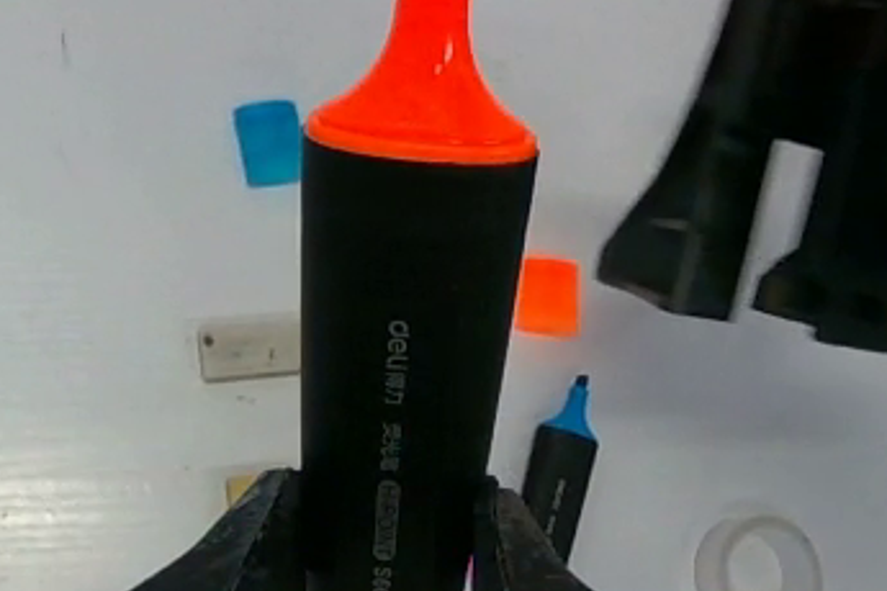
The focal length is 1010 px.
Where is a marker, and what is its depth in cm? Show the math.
Location: (417, 165)
Opposite edges: (301, 237), (517, 268)
Size in pixels = sqrt((517 - 301)^2 + (268 - 237)^2) = 218 px
Physical size ≈ 2.6 cm
Depth = focal length * physical size / size in pixels = 1010 * 2.6 / 218 = 12.0 cm
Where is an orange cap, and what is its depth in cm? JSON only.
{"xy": [422, 106], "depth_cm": 11.2}
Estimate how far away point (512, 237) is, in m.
0.119
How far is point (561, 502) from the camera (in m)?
0.406
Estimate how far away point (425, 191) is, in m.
0.113
